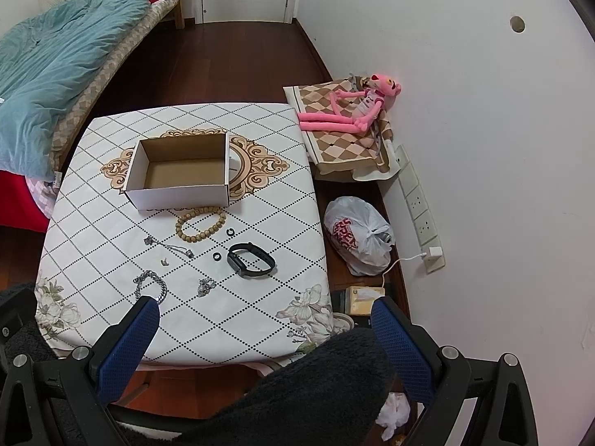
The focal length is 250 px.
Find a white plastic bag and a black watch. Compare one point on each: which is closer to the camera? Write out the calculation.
White plastic bag: pixel (359, 231), depth ≈ 75.5 cm
Black watch: pixel (234, 261), depth ≈ 40.0 cm
Comparison: 40.0 < 75.5
Closer to the camera: black watch
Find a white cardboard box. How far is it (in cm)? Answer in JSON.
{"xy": [172, 172], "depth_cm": 48.2}
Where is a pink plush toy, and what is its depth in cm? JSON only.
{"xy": [382, 87], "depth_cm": 72.6}
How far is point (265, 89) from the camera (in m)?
1.328
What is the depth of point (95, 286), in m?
0.370
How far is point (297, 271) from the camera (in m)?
0.416
